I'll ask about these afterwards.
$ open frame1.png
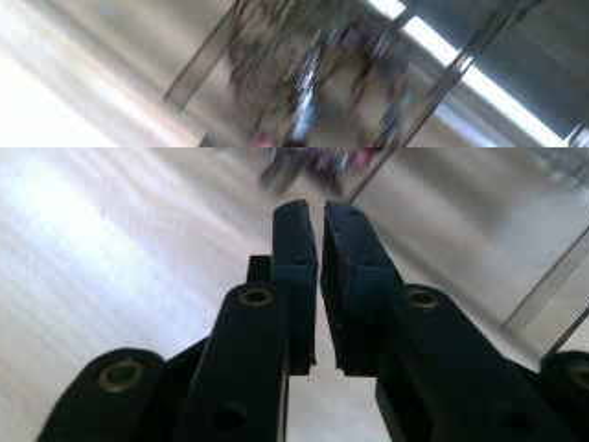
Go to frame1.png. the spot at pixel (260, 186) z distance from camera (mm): 178
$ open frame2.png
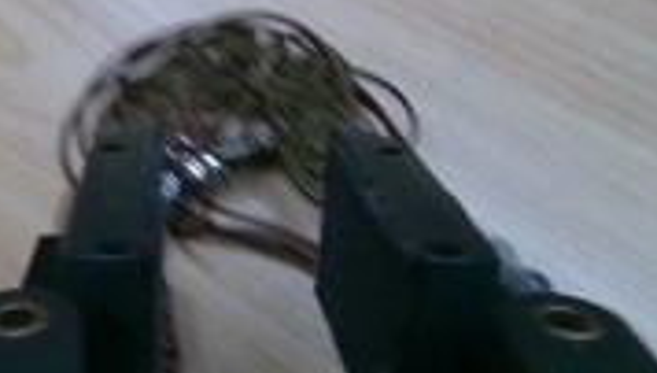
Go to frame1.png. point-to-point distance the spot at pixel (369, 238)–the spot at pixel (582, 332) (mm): 152
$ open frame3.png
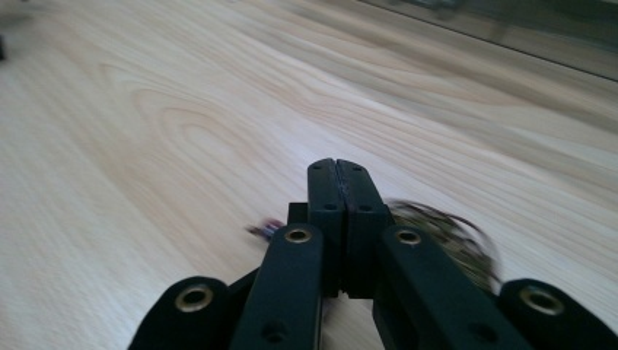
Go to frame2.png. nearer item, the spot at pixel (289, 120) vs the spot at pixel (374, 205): spot at pixel (374, 205)
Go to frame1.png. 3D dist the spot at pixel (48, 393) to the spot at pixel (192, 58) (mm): 163
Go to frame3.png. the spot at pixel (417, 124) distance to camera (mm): 163
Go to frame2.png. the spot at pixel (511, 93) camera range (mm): 160
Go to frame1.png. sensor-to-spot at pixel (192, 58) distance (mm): 178
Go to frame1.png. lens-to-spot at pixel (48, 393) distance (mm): 174
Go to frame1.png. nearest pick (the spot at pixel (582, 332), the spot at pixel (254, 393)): spot at pixel (254, 393)
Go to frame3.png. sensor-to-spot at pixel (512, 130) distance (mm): 155
